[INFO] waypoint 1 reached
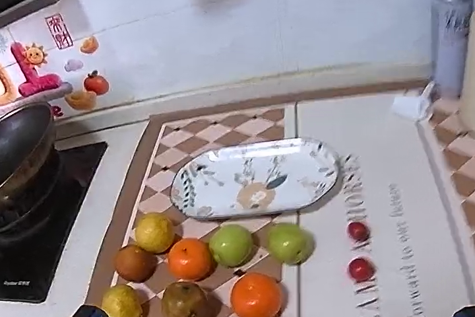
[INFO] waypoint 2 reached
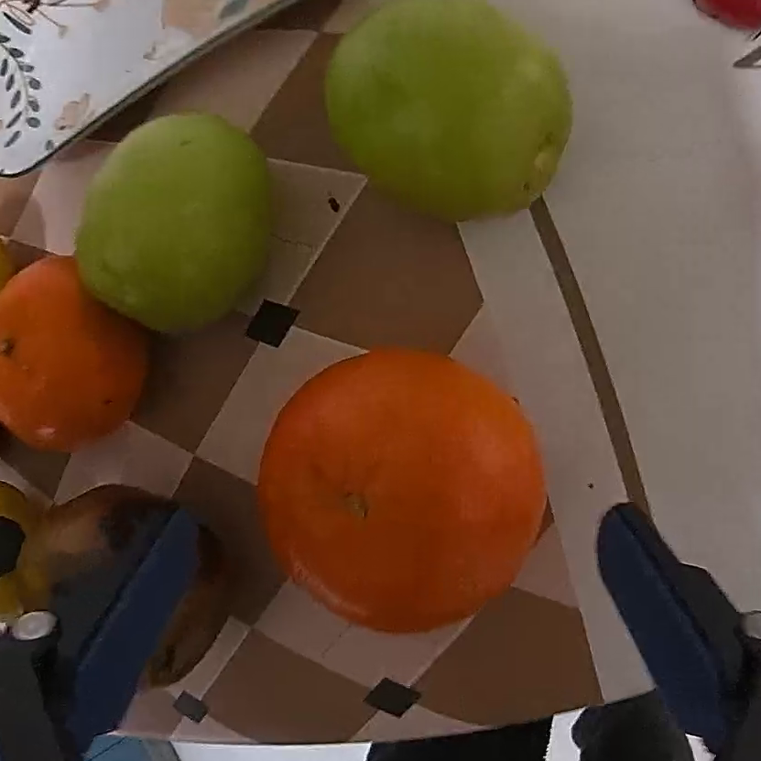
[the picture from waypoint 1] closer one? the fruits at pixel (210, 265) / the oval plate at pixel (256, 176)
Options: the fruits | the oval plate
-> the fruits
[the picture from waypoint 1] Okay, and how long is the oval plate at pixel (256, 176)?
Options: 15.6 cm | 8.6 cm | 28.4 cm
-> 28.4 cm
